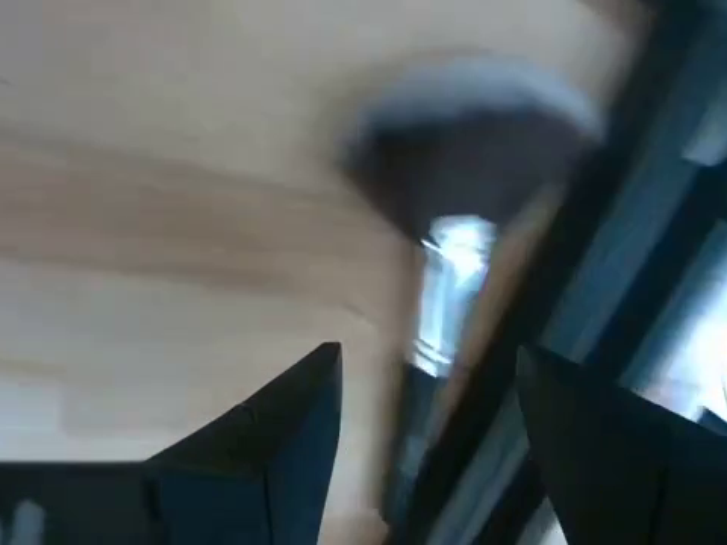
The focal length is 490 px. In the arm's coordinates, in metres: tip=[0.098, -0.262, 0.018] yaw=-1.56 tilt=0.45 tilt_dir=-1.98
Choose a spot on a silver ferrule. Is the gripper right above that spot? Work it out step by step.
Silver ferrule: pixel (458, 244)
Where the gripper would land: (373, 286)
Gap right in the image ~ 0.024 m
Gap up in the image ~ 0.010 m
Image right, in the arm's axes = (cos(yaw), sin(yaw)) = (cos(-1.56), sin(-1.56)) = (0.011, -1.000)
Image up, in the arm's axes = (-sin(yaw), cos(yaw)) = (1.000, 0.011)
Move = gap right * image right + gap up * image up = 0.024 * (0.011, -1.000) + 0.010 * (1.000, 0.011) = (0.010, -0.024) m
Target = tip + move = (0.098, -0.262) + (0.010, -0.024) = (0.108, -0.286) m
Length of the move = sqrt(0.010**2 + (-0.024)**2) = 0.026 m
Lined up (within 0.02 m)? 0.026 >= 0.02, so no
